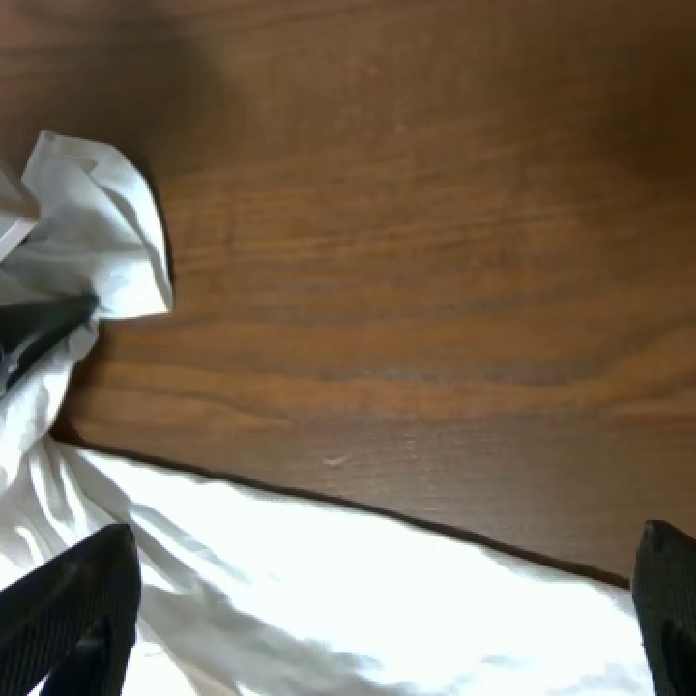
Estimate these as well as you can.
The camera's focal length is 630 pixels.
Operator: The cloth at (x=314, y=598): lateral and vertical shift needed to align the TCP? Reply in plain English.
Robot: The sideways and vertical offset from the gripper's axis to the cloth at (x=314, y=598) is 32 mm left and 151 mm down.
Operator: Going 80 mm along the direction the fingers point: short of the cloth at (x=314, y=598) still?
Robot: Yes.
